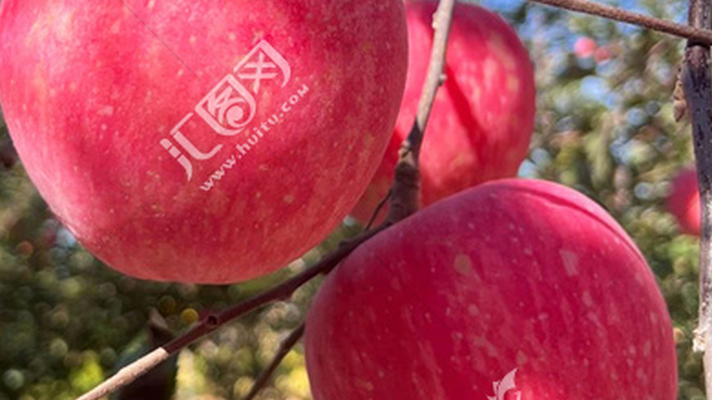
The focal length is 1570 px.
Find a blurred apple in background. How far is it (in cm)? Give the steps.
Location: (462, 105)
Opposite edges: (428, 205), (493, 13)
Size in the image = √((493 - 428)² + (205 - 13)²) = 203 px
Actual size ≈ 6.3 cm
Depth = focal length · actual size / size in the image = 1570 · 6.3 / 203 = 48.7 cm
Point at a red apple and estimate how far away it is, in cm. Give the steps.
Location: (199, 73)
Opposite edges: (2, 0), (382, 143)
Size in the image = √((382 - 2)² + (143 - 0)²) = 406 px
Actual size ≈ 8.4 cm
Depth = focal length · actual size / size in the image = 1570 · 8.4 / 406 = 32.5 cm
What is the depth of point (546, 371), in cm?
36.7
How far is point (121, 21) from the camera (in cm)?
32.6
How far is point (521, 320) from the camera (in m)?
0.369
